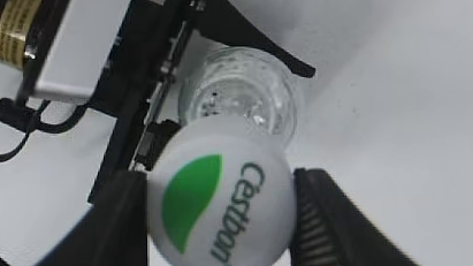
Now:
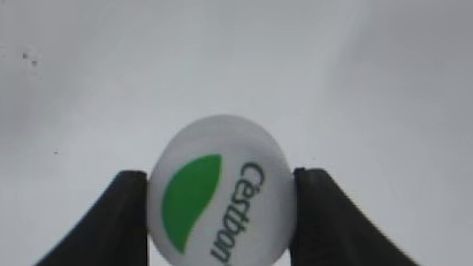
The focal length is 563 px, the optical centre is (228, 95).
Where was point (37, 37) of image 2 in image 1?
[368, 101]
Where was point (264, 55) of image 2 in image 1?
[472, 141]
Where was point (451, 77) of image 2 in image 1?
out of view
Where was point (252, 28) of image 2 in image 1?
[470, 126]
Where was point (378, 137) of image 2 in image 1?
out of view
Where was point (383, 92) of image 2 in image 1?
out of view
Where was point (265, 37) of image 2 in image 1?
out of view
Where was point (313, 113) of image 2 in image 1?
out of view
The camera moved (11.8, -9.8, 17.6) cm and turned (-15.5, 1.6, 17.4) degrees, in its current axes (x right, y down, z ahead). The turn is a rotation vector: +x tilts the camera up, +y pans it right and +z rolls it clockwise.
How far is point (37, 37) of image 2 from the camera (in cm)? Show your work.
In image 1: (368, 101)
Lens distortion: small
With the camera's turn undone = (368, 101) rotated by (15.5, -1.6, -17.4) degrees = (329, -94)
Disparity in x = 329 − 37 = 292 px
Pixels from centre = 329 − 228 = 101 px
Depth = (focal length × move right − pixels from centre × move ahead) / disparity = (563 × 11.8 − 101 × 17.6) / 292 = (6643.4 − 1777.6) / 292 = 4865.8 / 292 = 16.7 cm
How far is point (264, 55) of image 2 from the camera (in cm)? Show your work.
In image 1: (472, 141)
Lens distortion: small
With the camera's turn undone = (472, 141) rotated by (15.5, -1.6, -17.4) degrees = (440, -85)
Disparity in x = 440 − 264 = 176 px
Pixels from centre = 440 − 228 = 212 px
Depth = (focal length × move right − pixels from centre × move ahead) / disparity = (563 × 11.8 − 212 × 17.6) / 176 = (6643.4 − 3731.2) / 176 = 2912.2 / 176 = 16.5 cm
